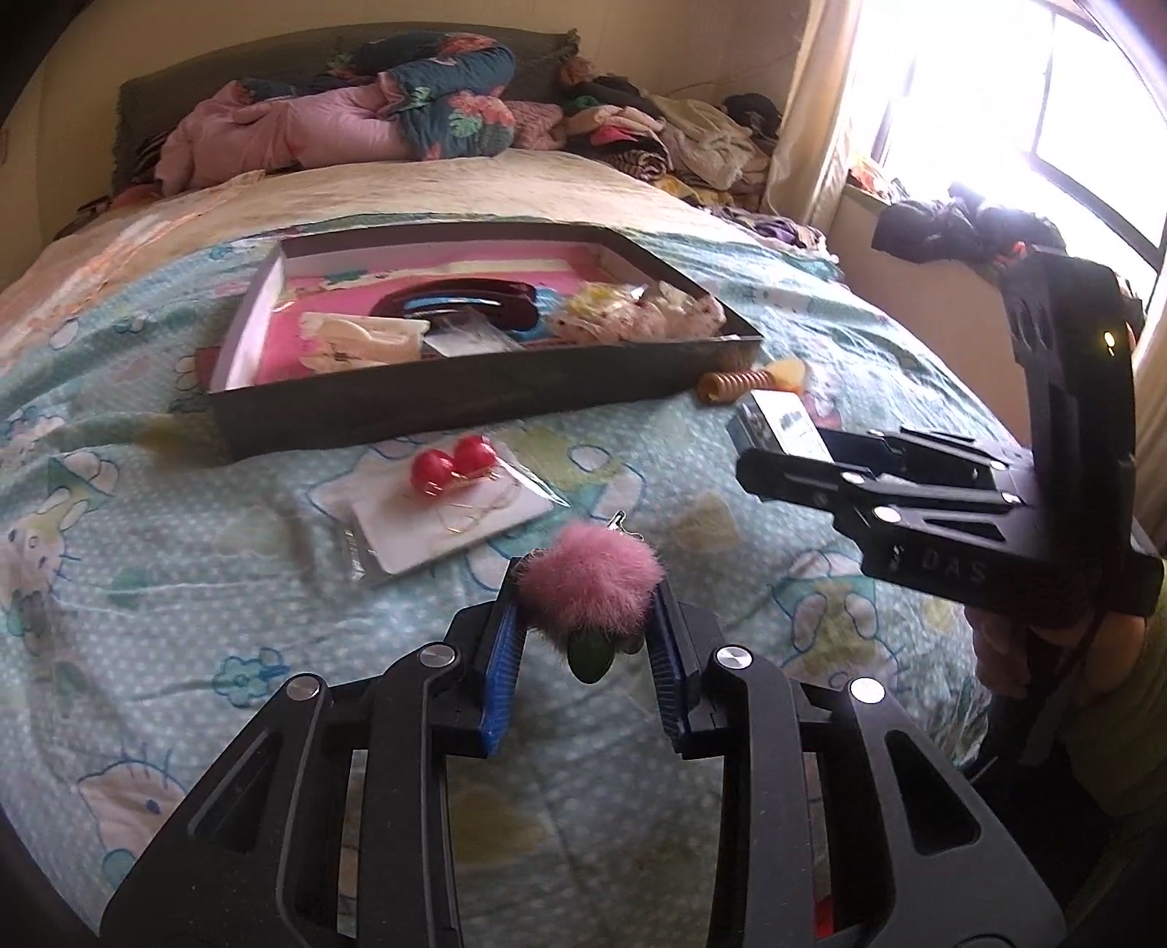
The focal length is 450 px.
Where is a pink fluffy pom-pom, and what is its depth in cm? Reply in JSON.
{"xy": [597, 577], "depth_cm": 9.9}
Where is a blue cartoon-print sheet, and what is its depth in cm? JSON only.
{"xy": [208, 600], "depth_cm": 11.2}
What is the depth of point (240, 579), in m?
0.122
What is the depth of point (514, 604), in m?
0.098
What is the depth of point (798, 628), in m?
0.156
